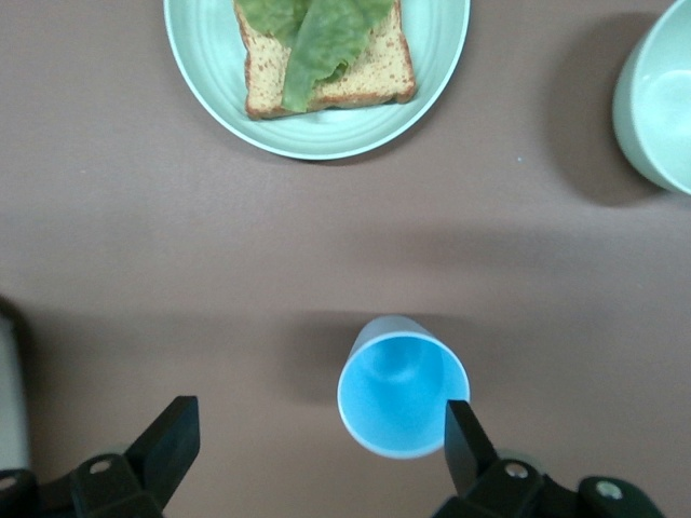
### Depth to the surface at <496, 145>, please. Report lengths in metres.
0.30

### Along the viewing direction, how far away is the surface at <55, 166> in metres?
0.31

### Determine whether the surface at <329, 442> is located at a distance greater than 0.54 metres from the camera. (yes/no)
No.

